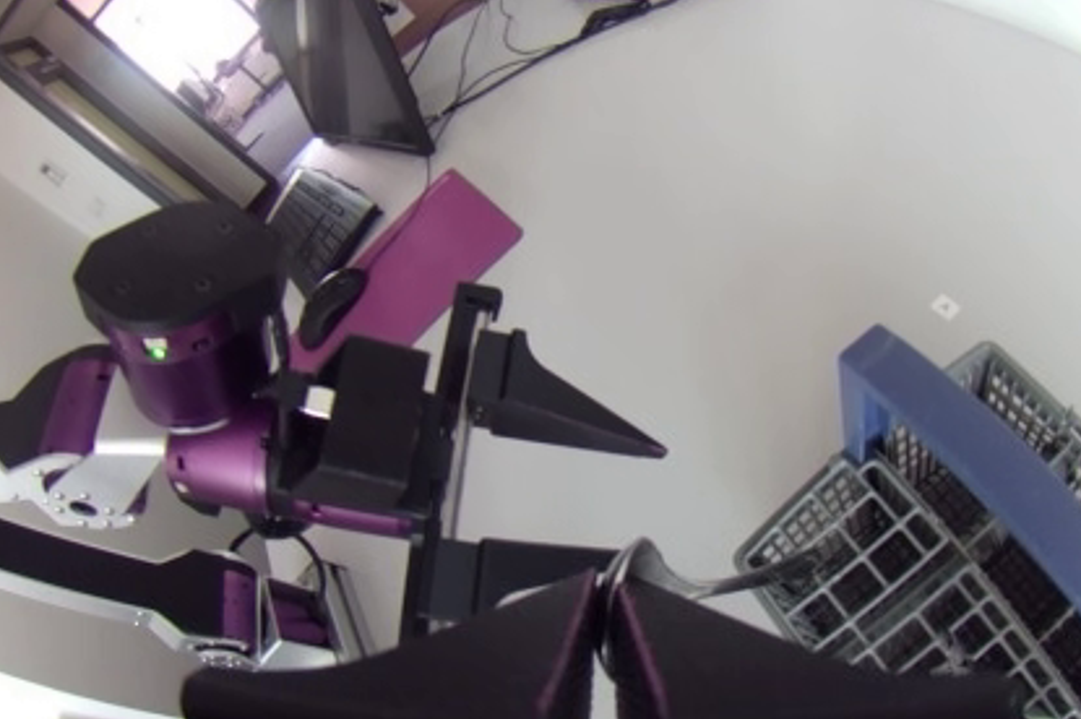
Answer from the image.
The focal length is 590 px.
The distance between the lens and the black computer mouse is 673 millimeters.
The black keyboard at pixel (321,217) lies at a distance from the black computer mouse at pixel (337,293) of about 267 millimeters.
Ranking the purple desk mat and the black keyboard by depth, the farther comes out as the black keyboard.
